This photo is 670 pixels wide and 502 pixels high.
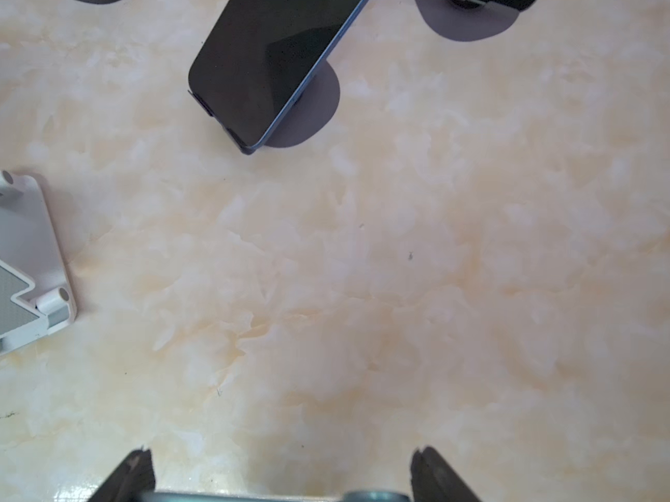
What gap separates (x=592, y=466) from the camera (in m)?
0.242

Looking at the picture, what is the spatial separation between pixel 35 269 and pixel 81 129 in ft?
0.342

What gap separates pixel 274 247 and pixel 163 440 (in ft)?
0.455

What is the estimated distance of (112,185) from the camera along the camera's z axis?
236mm

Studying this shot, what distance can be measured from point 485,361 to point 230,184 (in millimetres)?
208

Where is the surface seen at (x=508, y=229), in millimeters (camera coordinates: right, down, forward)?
(118, -13, 270)

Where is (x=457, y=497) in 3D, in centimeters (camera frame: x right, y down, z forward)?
(2.5, 4.9, 7.6)

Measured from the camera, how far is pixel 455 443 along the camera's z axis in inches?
9.12

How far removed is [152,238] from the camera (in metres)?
0.231

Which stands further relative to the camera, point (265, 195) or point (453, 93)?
point (453, 93)

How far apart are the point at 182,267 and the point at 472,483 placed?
0.751 feet

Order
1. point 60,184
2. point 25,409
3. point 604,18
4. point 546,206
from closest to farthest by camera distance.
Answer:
1. point 25,409
2. point 60,184
3. point 546,206
4. point 604,18

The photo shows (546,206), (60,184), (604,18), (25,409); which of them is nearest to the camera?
(25,409)

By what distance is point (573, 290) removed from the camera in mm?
266

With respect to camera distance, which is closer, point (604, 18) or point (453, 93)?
point (453, 93)

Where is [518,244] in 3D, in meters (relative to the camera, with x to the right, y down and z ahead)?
(0.124, -0.003, 0.268)

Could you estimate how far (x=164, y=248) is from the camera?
23.1 centimetres

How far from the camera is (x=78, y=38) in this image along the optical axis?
0.844 feet

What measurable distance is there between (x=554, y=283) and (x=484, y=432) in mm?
106

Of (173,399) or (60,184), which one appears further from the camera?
(60,184)

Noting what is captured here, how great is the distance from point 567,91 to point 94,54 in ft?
1.195

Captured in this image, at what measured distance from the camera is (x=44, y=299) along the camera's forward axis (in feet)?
0.637

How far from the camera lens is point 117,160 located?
0.240m
